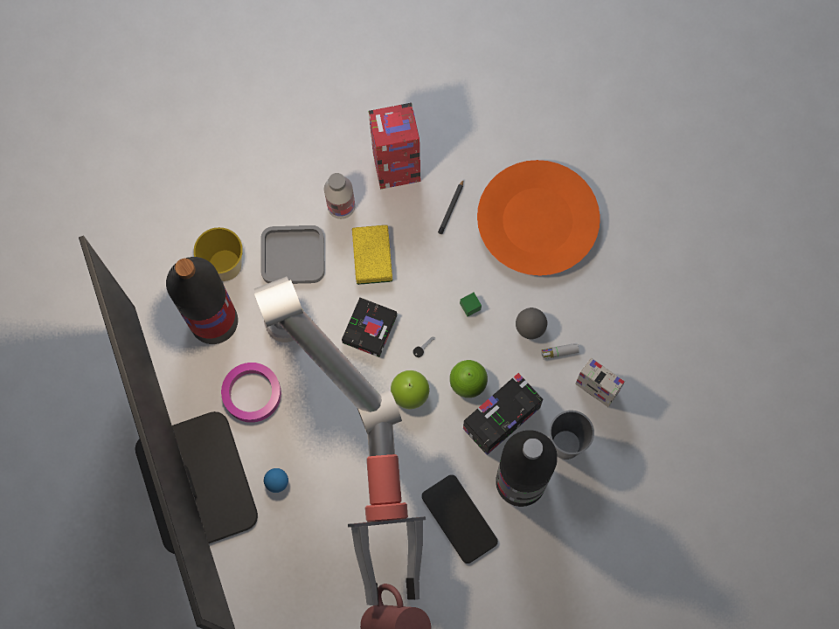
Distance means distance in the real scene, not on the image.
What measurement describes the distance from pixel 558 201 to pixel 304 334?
656mm

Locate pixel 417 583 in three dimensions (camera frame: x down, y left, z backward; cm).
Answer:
(43.2, 0.4, -224.1)

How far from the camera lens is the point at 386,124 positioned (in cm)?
241.3

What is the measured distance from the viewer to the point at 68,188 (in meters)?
2.60

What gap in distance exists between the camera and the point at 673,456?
244.6 centimetres

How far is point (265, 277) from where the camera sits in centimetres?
252.8

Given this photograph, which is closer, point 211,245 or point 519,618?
point 519,618

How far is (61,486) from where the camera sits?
2.44m

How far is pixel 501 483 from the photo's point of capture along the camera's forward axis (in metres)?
2.34

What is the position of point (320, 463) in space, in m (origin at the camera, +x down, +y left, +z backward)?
(0.262, 0.174, -2.448)

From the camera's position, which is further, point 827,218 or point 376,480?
point 827,218

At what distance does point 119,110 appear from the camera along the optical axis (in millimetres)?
2642

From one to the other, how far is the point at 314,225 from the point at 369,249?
114 millimetres

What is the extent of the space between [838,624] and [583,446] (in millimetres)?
523

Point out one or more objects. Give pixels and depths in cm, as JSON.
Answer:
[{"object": "bottle", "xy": [339, 196], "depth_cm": 248.2}]

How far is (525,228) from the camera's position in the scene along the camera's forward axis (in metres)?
2.56

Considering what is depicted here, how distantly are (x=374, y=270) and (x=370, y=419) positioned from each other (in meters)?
0.38

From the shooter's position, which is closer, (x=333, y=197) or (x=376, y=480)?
(x=376, y=480)
